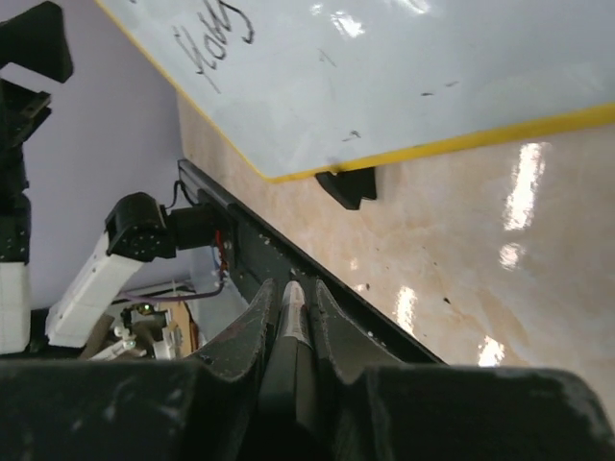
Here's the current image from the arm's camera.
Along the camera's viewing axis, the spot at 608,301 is 0.130 m out.
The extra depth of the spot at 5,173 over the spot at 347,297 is 0.089 m.
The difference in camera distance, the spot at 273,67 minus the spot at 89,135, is -0.537 m.
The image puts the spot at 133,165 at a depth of 0.777 m.
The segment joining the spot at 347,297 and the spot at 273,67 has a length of 0.174 m.
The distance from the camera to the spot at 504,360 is 0.173 m.
